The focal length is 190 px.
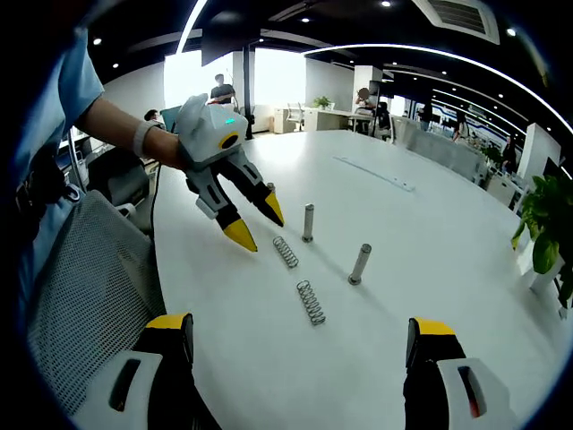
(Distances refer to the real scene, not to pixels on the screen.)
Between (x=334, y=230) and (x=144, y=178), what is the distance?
61.66 inches

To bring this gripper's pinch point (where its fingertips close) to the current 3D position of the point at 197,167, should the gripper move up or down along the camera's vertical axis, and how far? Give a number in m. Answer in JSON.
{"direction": "up", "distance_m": 0.134}

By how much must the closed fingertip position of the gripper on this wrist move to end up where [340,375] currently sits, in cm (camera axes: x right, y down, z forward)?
(3.9, 7.7, 1.0)

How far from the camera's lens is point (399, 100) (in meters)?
3.51

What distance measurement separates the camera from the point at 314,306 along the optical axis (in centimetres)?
19.2

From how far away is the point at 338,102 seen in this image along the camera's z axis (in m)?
4.38

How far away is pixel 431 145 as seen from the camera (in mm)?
795

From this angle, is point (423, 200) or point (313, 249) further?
point (423, 200)

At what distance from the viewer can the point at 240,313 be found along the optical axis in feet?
0.62

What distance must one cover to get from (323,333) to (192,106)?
27.0cm

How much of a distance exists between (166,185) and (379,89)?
138.29 inches

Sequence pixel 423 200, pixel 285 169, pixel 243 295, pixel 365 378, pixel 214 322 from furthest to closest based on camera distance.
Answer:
pixel 285 169 > pixel 423 200 > pixel 243 295 > pixel 214 322 > pixel 365 378

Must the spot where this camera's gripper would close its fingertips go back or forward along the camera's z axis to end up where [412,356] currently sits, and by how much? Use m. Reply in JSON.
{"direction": "back", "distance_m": 0.060}

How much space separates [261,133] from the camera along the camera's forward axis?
4.18 meters

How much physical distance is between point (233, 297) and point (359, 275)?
0.15 m

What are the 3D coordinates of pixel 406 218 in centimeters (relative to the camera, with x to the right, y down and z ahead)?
(22.8, -2.0, 33.8)

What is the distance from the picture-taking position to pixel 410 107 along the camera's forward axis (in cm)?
324.2

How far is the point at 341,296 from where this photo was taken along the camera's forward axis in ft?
0.69

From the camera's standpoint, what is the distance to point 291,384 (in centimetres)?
13.0

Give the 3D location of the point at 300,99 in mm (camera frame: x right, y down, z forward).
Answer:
(151, -3238, 4031)

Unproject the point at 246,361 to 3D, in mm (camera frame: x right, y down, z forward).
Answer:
(-46, 128, 146)

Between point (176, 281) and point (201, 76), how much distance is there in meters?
4.35

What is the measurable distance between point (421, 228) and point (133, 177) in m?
1.68

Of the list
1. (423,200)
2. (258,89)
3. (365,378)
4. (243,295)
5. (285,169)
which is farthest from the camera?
(258,89)

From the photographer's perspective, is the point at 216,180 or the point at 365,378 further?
the point at 216,180

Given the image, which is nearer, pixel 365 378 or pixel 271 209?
pixel 365 378

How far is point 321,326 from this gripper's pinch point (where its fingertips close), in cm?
7.3
